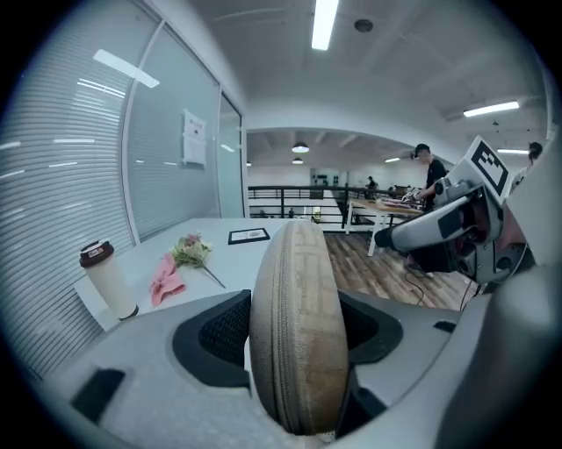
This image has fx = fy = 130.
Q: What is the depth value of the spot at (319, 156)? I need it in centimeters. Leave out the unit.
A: 391.3
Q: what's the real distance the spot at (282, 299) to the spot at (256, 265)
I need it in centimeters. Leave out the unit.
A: 40.7
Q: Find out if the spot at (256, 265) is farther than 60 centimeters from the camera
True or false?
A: False.
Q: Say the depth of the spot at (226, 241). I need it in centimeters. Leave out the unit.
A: 61.9
